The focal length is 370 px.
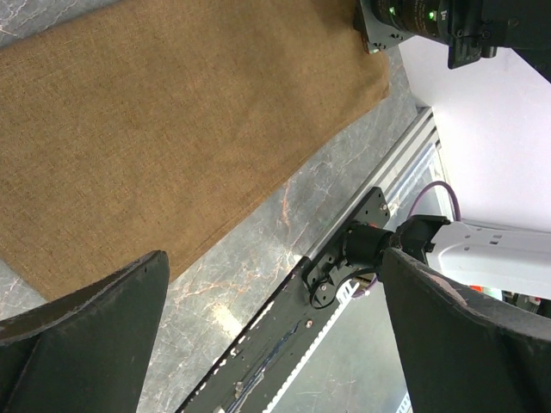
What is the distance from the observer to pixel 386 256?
14.0cm

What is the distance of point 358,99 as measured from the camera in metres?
0.53

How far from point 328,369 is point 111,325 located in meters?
0.54

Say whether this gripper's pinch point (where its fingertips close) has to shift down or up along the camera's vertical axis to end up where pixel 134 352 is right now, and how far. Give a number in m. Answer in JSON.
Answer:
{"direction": "down", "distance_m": 0.025}

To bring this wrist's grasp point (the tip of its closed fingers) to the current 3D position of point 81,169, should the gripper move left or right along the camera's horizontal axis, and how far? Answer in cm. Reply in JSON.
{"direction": "left", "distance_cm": 15.9}

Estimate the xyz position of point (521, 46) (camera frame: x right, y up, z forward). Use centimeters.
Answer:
(15.6, 10.2, 23.3)

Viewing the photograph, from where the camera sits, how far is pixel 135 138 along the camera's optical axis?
333mm

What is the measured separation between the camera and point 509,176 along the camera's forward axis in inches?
26.31

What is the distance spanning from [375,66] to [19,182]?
474 millimetres

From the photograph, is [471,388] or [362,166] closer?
[471,388]

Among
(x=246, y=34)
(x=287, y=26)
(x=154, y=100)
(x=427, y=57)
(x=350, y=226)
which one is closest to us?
(x=154, y=100)

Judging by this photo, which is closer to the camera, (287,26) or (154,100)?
(154,100)

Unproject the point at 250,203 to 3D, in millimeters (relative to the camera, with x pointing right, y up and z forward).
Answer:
(-28, 3, 428)

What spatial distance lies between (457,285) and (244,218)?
34.0cm

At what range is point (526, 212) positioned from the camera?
2.286 feet

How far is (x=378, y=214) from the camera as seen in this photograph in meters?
0.60

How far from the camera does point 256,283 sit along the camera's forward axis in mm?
454

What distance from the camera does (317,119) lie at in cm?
48.4

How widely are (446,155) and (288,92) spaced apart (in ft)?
1.40

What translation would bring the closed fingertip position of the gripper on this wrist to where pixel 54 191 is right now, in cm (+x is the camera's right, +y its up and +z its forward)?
(-17.6, 3.1, 14.8)

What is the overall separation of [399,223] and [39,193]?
544 mm

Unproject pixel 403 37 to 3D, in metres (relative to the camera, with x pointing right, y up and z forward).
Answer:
(0.131, 0.173, 0.379)

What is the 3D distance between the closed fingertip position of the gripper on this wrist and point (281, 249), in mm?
327

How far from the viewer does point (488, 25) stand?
0.808ft

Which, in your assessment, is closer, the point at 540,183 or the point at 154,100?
the point at 154,100

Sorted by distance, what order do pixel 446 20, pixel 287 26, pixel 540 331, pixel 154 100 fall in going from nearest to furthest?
pixel 540 331
pixel 446 20
pixel 154 100
pixel 287 26

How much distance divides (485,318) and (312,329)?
482 mm
